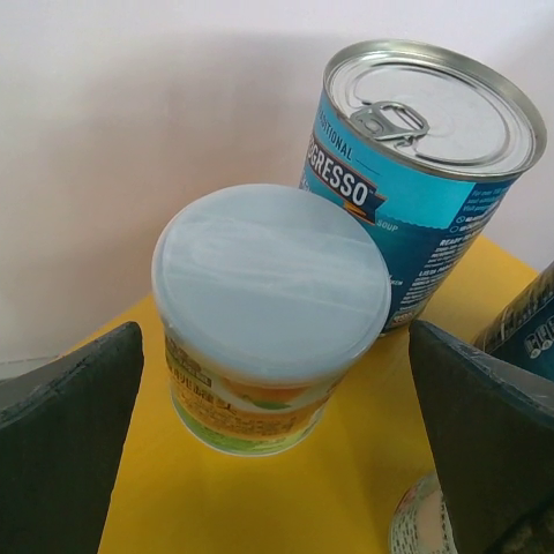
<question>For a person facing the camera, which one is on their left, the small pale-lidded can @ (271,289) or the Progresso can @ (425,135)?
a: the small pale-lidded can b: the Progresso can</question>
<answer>b</answer>
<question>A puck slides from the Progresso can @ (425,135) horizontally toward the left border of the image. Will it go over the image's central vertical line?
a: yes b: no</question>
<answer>a</answer>
